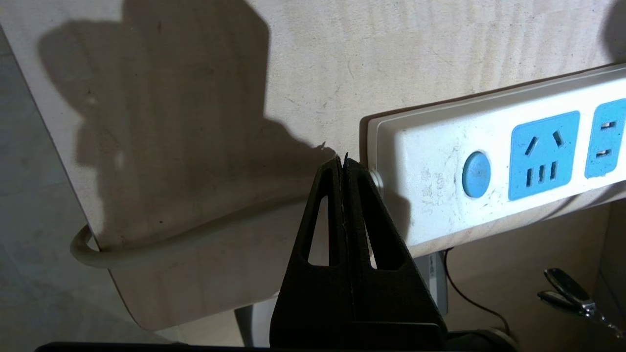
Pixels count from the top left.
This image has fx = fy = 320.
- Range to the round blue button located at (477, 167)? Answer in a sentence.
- From the viewpoint of this photo, the round blue button located at (477, 167) is 153 mm away.
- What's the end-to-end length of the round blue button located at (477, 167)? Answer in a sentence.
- Measured end to end, the round blue button located at (477, 167) is approximately 23 mm.
